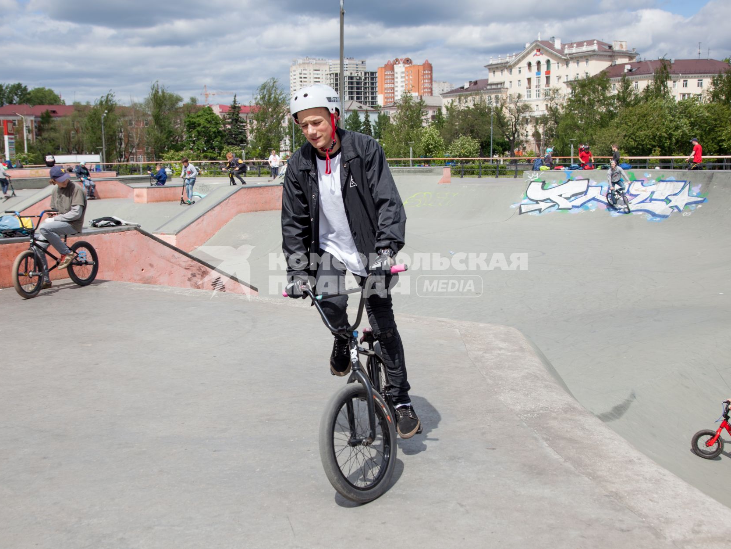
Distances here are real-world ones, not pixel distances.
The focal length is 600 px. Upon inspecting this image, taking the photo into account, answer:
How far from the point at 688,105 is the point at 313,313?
62.8m

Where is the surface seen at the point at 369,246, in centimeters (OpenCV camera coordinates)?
(2, -14, 304)

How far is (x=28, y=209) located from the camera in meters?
22.3

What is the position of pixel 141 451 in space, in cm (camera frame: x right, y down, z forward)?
(-119, 94, 317)

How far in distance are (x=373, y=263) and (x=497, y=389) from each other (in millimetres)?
1788

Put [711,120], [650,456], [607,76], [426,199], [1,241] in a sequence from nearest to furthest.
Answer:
[650,456] < [1,241] < [426,199] < [711,120] < [607,76]

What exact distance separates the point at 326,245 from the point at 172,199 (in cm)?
2400

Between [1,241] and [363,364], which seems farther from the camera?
[1,241]

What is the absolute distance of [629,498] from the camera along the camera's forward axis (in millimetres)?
2604

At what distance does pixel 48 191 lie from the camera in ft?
75.9

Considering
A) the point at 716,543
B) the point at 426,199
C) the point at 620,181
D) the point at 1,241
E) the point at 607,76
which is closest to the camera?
the point at 716,543

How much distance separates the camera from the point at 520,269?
13858mm

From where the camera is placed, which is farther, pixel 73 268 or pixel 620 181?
pixel 620 181

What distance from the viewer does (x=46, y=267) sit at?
7.28 meters

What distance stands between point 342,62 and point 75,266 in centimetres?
1281

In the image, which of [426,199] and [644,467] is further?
[426,199]

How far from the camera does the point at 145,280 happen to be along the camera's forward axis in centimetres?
992

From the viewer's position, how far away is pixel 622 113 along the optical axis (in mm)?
65419

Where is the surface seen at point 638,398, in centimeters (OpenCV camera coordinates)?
(293, 133, 643)

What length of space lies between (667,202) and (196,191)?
20.4 m

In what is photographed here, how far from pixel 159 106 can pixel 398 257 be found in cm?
6837

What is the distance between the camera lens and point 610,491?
2670 mm

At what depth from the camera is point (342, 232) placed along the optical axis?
3.08 metres
